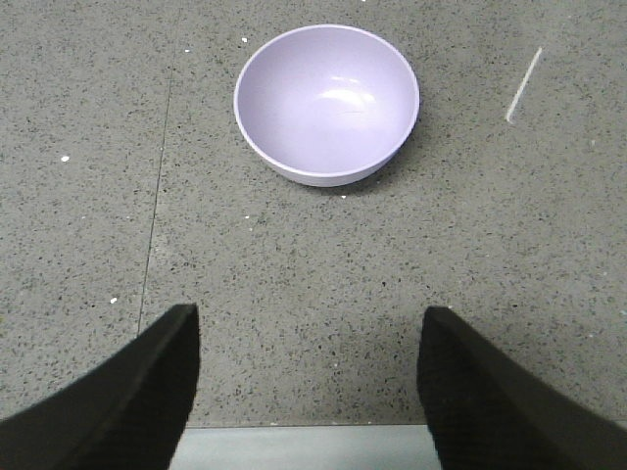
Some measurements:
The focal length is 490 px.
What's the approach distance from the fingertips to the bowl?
0.306m
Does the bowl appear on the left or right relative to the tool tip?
right
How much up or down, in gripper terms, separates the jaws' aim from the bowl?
0.021m up
